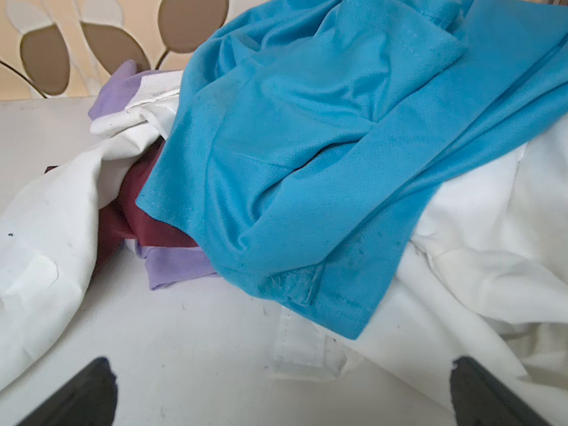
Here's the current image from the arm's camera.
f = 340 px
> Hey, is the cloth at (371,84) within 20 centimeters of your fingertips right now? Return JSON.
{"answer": true}
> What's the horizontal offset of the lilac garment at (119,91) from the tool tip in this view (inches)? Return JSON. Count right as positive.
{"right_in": -6.6}
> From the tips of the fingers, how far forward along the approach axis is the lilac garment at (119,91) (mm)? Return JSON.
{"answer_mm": 305}
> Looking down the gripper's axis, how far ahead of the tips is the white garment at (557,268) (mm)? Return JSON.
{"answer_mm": 55}
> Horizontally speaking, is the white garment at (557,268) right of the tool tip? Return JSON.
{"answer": true}
